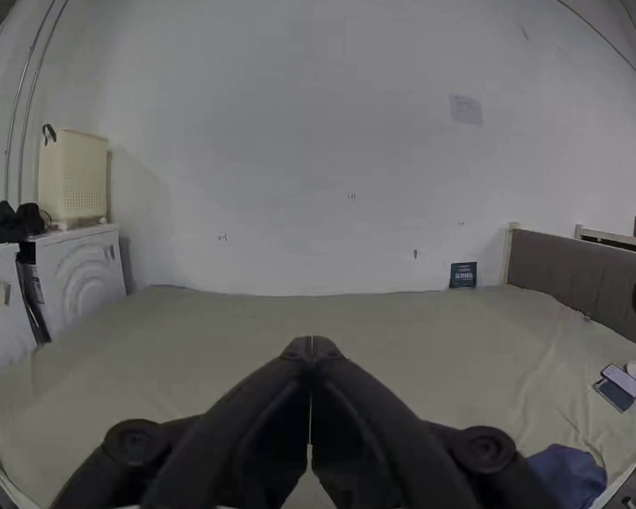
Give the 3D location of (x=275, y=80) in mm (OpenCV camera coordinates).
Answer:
(-212, -867, 1057)

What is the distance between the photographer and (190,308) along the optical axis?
0.969m

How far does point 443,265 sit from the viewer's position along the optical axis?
123.9 centimetres

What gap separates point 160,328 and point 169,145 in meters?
0.939

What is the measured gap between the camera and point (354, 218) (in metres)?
1.192

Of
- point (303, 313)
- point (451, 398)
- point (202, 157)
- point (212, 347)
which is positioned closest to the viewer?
point (451, 398)

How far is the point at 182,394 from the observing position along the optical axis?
0.479 metres

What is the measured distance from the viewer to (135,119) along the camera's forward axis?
1071mm

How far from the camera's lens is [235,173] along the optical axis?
1.148m

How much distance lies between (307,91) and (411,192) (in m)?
0.721

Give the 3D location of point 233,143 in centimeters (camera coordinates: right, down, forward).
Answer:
(-41.6, -54.0, 111.9)

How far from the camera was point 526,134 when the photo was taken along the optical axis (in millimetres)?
1088

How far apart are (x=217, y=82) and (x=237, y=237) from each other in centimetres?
83.5

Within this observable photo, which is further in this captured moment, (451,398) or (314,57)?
(314,57)

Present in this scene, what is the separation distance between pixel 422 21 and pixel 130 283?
2339 millimetres

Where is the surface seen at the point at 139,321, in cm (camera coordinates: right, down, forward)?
(-67.7, 26.9, 79.2)

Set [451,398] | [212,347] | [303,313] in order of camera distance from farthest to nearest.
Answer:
[303,313] > [212,347] > [451,398]

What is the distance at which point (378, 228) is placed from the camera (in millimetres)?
1201

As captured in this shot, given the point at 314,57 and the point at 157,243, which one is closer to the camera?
the point at 314,57

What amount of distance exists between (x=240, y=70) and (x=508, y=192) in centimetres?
163.7

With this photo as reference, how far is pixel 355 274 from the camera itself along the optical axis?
4.064ft

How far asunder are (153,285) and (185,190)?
1.831ft
